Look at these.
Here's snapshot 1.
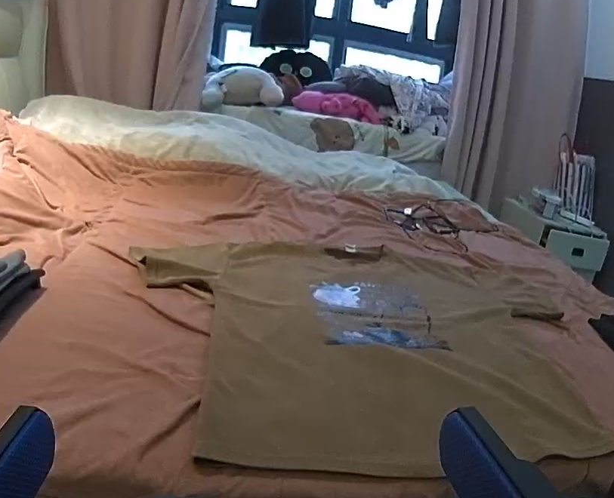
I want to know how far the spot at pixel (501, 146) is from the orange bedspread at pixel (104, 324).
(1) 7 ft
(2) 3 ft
1
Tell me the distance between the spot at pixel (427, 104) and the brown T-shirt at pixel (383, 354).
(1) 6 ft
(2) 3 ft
1
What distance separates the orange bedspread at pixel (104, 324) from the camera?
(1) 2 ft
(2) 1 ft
1
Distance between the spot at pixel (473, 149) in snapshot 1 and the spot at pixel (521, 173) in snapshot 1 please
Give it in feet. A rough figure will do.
1 ft
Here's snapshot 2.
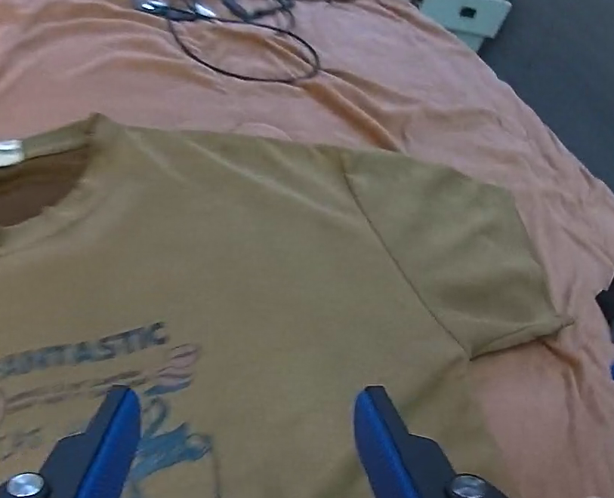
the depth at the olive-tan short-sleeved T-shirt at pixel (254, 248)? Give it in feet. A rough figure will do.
1 ft
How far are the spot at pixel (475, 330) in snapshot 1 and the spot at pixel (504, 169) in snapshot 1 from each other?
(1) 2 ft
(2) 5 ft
2
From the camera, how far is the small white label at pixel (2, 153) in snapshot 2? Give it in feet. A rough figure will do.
1 ft
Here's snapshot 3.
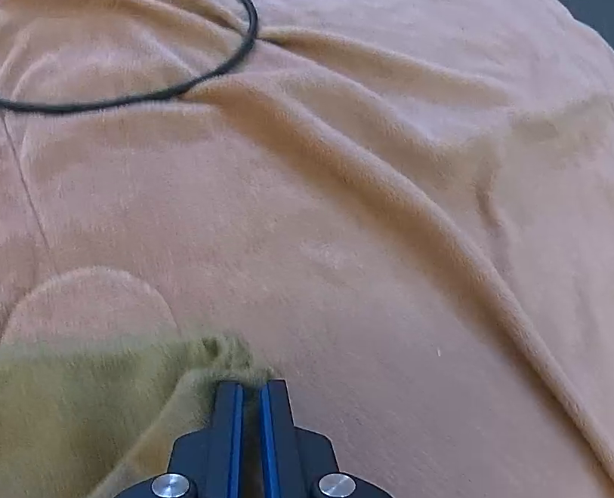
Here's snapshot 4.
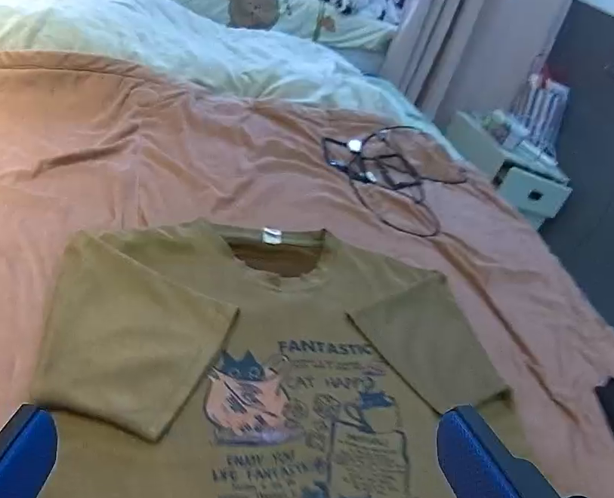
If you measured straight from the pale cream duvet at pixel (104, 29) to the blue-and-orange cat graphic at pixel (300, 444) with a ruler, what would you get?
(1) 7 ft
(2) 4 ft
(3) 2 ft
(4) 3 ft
4
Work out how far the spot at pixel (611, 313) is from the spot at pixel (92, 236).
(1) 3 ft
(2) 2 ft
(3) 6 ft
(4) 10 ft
3
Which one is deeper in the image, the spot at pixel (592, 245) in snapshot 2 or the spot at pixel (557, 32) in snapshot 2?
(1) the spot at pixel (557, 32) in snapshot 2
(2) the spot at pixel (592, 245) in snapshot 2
1
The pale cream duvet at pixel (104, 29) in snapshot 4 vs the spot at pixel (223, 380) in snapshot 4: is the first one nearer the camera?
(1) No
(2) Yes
1
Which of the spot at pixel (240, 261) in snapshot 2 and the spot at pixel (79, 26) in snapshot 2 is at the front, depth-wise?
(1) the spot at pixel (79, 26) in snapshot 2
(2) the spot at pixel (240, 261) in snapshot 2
2
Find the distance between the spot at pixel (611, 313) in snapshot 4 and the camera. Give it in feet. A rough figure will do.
5 ft
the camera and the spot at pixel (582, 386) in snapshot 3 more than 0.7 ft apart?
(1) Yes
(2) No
2
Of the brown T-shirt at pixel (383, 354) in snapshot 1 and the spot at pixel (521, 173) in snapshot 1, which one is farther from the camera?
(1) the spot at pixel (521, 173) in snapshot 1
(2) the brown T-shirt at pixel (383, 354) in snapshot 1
1
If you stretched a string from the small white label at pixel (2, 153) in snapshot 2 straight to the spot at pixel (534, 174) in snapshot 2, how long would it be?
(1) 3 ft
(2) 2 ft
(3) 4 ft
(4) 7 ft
2
